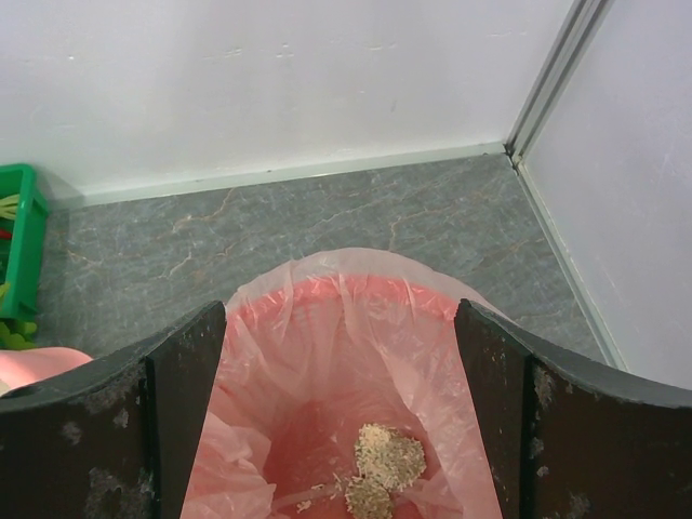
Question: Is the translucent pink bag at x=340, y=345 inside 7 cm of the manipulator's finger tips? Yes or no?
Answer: no

